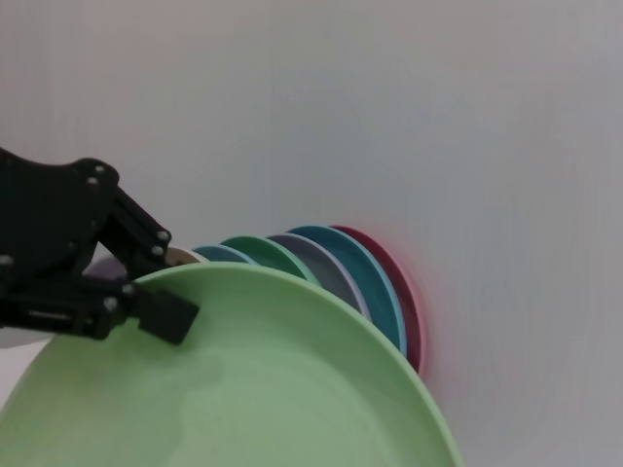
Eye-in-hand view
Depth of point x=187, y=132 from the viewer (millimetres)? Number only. 647
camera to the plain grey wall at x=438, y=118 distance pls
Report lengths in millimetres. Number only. 479
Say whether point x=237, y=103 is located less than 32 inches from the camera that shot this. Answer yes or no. yes
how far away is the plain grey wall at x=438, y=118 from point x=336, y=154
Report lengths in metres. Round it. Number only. 0.10
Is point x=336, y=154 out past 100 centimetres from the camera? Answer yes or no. no
